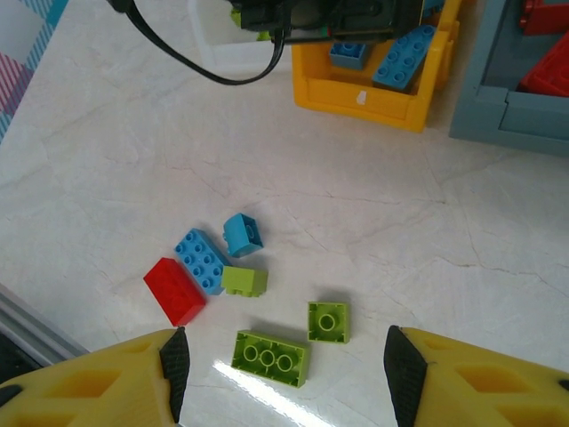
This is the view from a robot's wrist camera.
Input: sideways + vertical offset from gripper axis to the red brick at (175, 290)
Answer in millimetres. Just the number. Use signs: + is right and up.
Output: -105, -145
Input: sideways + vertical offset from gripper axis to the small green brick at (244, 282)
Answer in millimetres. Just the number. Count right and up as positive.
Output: -33, -116
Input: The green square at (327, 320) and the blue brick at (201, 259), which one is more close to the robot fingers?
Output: green square
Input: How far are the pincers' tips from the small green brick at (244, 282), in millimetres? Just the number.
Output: 217
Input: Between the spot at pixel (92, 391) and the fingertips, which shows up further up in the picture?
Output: The fingertips
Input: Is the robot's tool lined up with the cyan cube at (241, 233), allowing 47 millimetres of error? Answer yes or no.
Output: No
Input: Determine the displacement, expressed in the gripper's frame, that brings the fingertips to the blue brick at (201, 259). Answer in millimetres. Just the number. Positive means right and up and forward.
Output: -80, -117, 219
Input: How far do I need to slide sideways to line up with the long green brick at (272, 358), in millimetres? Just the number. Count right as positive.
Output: -9
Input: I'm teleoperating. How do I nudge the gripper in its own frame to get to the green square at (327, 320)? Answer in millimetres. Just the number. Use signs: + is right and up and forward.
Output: 37, -134, 153
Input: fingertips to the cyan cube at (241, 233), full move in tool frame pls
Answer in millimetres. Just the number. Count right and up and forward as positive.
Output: -38, -83, 210
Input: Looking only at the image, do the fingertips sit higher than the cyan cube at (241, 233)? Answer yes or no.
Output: No
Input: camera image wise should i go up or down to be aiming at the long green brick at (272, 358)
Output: down
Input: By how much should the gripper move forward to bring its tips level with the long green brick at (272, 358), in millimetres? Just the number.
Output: 147
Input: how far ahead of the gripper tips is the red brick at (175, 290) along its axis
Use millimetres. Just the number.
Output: 206
